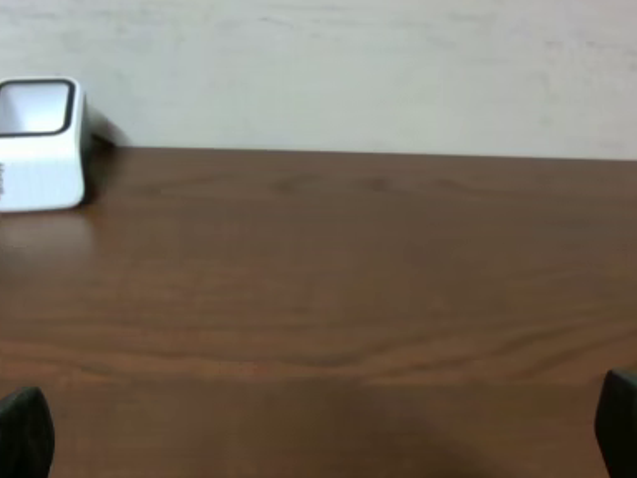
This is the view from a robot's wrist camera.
> what sideways move puts the gripper in line with the white barcode scanner located at (30, 141) (cm)? Round it. Use signs: + is left.
24
